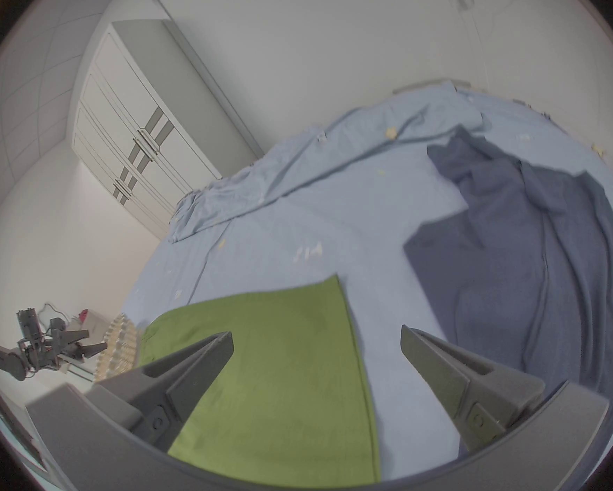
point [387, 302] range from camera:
7 in
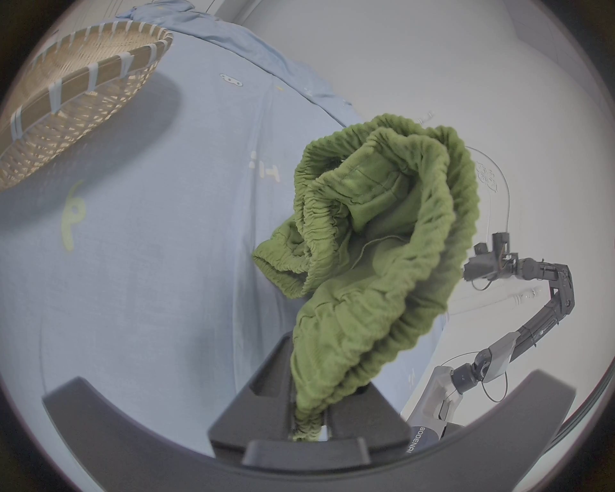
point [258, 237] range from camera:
6 in
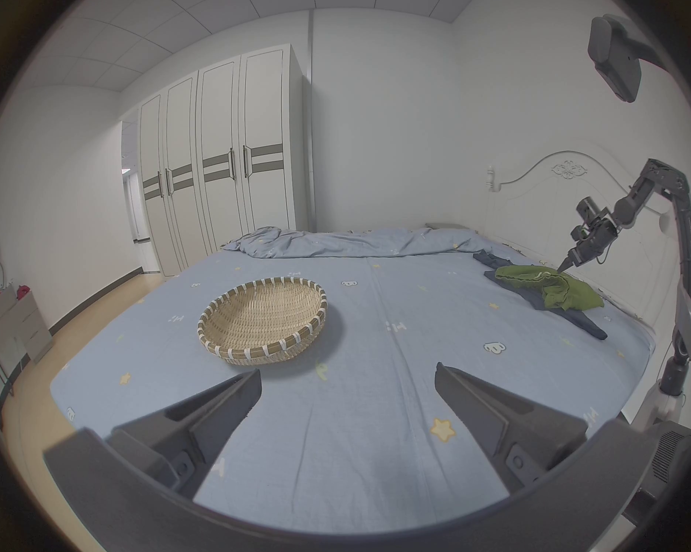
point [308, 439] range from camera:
8 in
